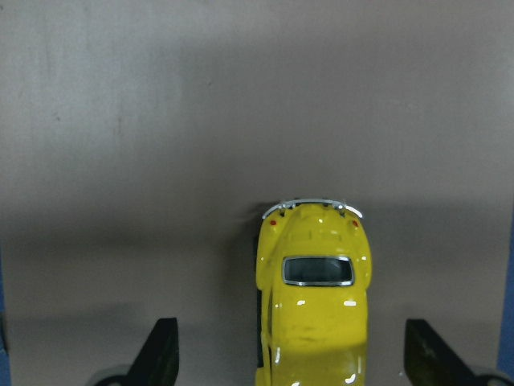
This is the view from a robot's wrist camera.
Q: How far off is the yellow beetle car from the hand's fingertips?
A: I estimate 4.5 centimetres.
